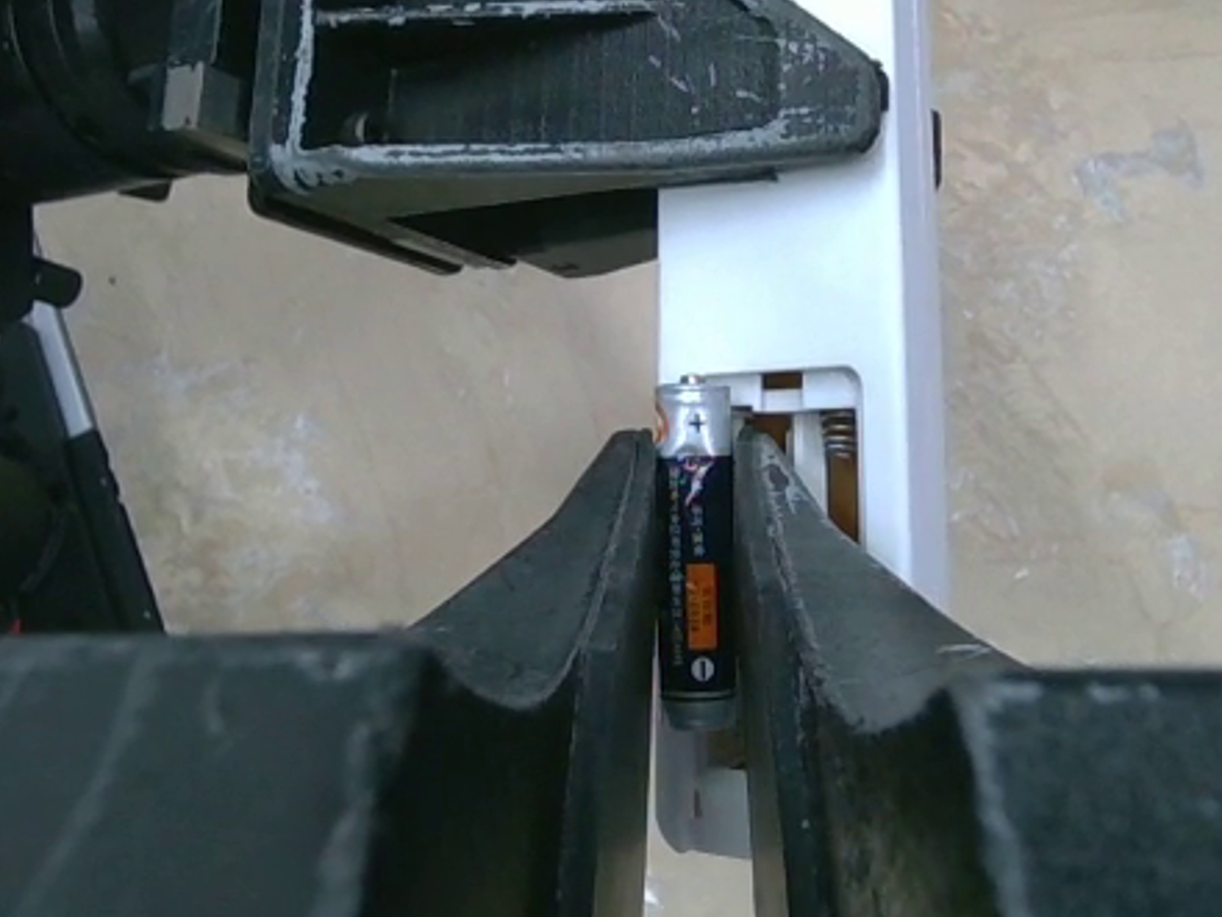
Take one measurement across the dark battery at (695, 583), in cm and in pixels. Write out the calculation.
Physical span ~ 4.2 cm
Edges: (693, 379), (697, 729)
Span in the image = sqrt((697 - 693)**2 + (729 - 379)**2) = 350 px
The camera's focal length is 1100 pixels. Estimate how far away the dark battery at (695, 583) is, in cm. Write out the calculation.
Depth = focal length * physical span / span in the image = 1100 * 4.2 / 350 = 13.2 cm
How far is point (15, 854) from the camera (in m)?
0.030
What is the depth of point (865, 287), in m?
0.137
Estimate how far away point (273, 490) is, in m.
0.441
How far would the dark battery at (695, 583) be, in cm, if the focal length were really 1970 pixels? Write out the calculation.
Depth = focal length * physical span / span in the image = 1970 * 4.2 / 350 = 23.6 cm
